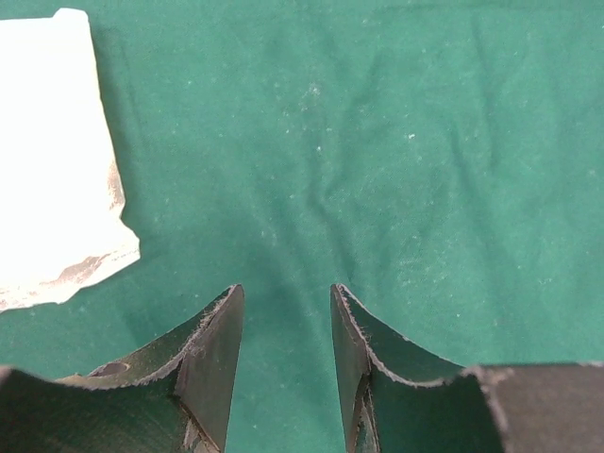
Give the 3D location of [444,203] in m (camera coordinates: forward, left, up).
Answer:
(0.219, -0.081, 0.016)

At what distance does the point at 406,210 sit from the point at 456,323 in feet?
0.25

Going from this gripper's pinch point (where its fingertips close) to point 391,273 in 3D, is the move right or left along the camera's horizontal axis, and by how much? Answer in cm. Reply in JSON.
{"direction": "right", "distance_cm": 5.6}

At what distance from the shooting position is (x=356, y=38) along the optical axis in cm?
20.1

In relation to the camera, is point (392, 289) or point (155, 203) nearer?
point (155, 203)

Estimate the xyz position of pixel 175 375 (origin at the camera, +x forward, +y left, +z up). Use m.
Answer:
(0.068, 0.025, -0.027)

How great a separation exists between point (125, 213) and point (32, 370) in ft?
0.28

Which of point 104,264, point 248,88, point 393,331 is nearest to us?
point 393,331

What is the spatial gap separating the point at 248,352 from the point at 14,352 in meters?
0.11

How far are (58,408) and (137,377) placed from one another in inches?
1.07

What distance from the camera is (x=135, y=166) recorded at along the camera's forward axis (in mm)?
179

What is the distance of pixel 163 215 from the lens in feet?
0.60

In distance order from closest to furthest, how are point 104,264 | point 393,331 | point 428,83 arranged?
point 393,331 → point 104,264 → point 428,83

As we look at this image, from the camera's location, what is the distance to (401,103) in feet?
0.69

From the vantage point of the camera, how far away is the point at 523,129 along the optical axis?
0.23m

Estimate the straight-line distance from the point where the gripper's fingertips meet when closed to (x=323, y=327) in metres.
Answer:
0.07

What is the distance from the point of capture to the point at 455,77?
216 mm

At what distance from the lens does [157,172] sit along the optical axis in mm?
181

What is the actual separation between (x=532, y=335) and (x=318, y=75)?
211 millimetres

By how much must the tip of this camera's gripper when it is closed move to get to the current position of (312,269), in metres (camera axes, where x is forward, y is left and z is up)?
(0.053, -0.011, 0.003)

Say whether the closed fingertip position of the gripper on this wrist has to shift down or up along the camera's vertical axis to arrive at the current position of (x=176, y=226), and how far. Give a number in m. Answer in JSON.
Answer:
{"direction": "up", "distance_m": 0.026}

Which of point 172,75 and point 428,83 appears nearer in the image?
point 172,75

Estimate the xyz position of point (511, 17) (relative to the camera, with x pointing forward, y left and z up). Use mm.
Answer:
(223, -125, 130)

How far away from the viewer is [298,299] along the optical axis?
0.658 ft

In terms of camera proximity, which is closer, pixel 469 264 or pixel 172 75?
pixel 172 75

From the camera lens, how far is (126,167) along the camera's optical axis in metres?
0.18

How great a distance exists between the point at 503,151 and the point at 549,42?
0.253ft
